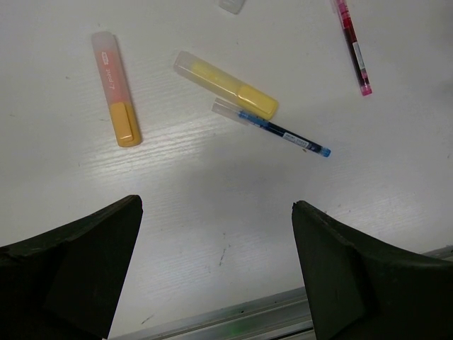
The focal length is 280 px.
**Question:** Approach-axis distance from fingertips to the red pen at (365, 88), please. In centimetres, please.
**Answer:** 18.8 cm

**Question:** How far is the blue pen at (222, 108) from the end effector fingertips, in centimetres?
**Answer:** 17.6 cm

**Question:** How much farther forward along the approach axis is the yellow marker at (192, 67) than the fingertips, in centimetres?
**Answer:** 18.7 cm

**Question:** Give the horizontal offset in the image from the fingertips to the red pen at (365, 88). In centimetres, please.
**Answer:** Right: 16.0 cm

**Question:** To center the gripper on the yellow marker at (192, 67), go left or right?
**Answer:** Left

